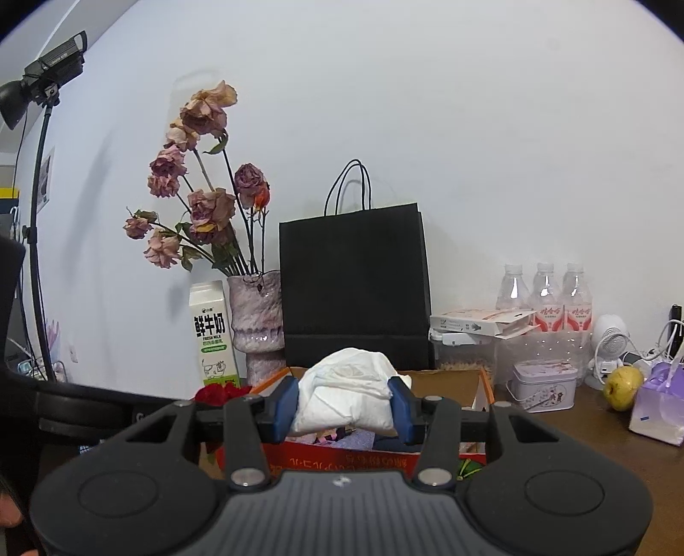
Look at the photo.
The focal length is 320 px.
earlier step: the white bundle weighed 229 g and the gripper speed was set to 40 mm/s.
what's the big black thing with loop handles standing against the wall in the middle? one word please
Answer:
bag
Find the distance between the box at [342, 460] and the camera. In centimeters, please. Answer in JSON.
Answer:
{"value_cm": 27.7}
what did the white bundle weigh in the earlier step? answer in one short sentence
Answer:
the white bundle weighed 229 g.
Estimate depth: the point at [103, 127]. In centimeters, please. Answer in JSON.
Answer:
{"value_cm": 86.0}
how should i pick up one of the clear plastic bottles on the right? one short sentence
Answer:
grip it gently around the middle so the thin plastic doesn't crumple.
Estimate how far from the lens the small tin at [543, 383] is. In centimeters, please. Answer in JSON.
Answer:
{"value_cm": 39.4}
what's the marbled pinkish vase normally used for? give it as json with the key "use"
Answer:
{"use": "holding flowers"}
